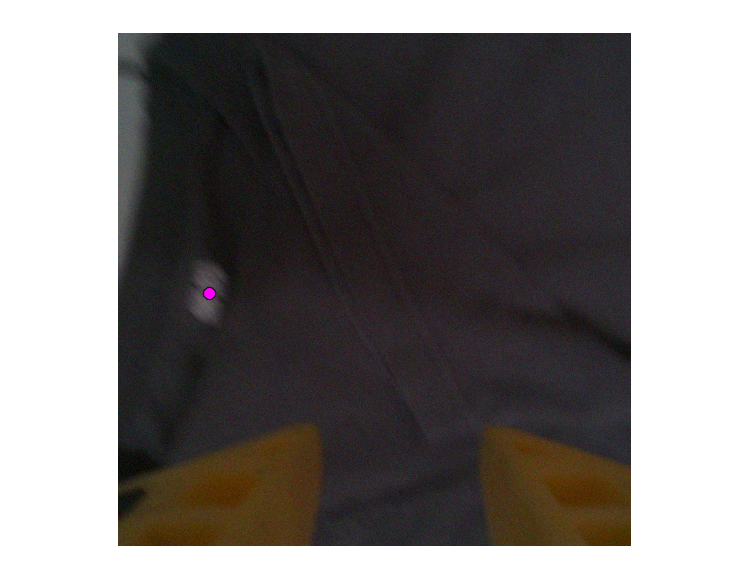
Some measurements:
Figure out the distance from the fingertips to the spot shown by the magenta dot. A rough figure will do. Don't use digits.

Twelve centimetres.

